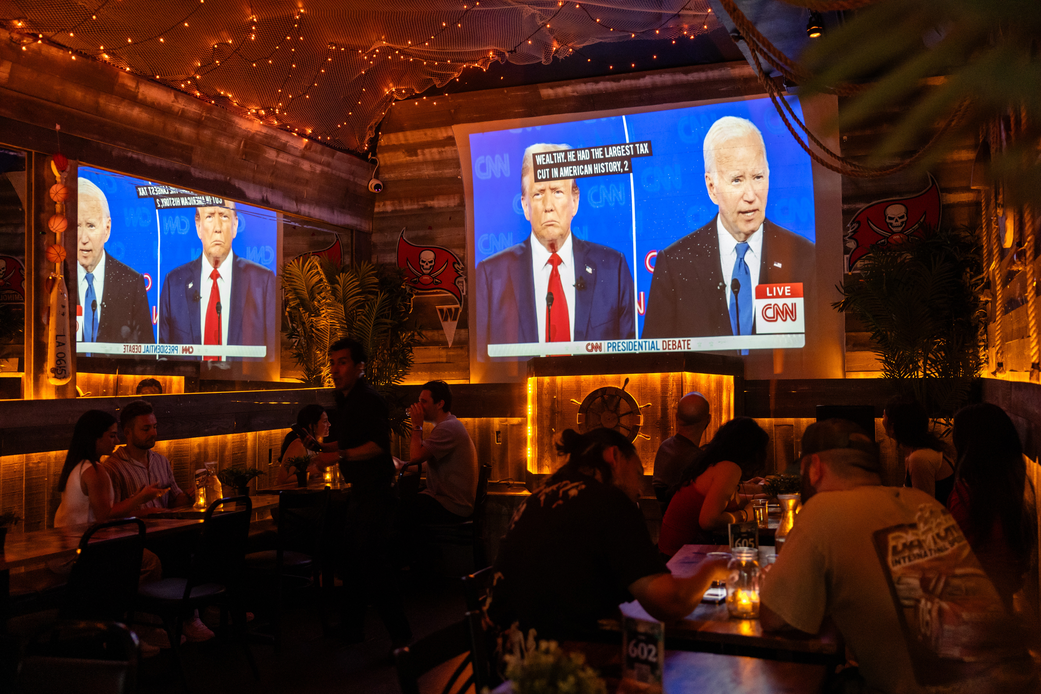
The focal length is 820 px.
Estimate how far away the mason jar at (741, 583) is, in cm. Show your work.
Edge pixels: (744, 547), (742, 618)
Actual span ~ 22.2 cm
Apparent span = sqrt((744 - 742)**2 + (618 - 547)**2) = 71 px
Distance = focal length * actual span / apparent span = 820 * 22.2 / 71 = 256.4 cm
